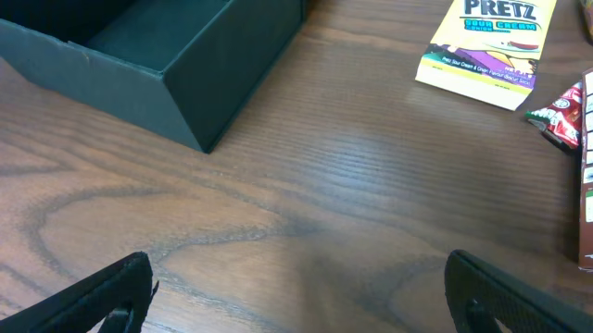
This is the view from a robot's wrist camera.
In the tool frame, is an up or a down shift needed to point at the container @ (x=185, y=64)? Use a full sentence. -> For pointing at the container @ (x=185, y=64), the required vertical shift in the gripper's own frame is up.
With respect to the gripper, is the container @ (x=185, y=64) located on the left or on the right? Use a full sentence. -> In the photo, the container @ (x=185, y=64) is found to the left of the gripper.
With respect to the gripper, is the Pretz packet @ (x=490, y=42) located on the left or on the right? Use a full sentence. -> In the photo, the Pretz packet @ (x=490, y=42) is found to the right of the gripper.
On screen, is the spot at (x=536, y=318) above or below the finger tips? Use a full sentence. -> In the frame, the spot at (x=536, y=318) is below the finger tips.
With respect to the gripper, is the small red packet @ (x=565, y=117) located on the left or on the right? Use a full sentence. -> In the photo, the small red packet @ (x=565, y=117) is found to the right of the gripper.
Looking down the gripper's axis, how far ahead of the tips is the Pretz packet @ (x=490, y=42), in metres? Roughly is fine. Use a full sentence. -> The forward distance from the fingertips along the approach axis to the Pretz packet @ (x=490, y=42) is 0.18 metres.
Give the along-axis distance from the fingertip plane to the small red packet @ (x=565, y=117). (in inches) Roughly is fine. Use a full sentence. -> Ignoring sideways offset, the small red packet @ (x=565, y=117) is ahead of the fingertips along the gripper's axis by 5 inches.
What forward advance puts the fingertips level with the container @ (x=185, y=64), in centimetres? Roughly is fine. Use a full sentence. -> In the gripper's forward direction, the gap from the tips to the container @ (x=185, y=64) measures 11 centimetres.
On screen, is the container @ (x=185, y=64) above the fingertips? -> Yes.
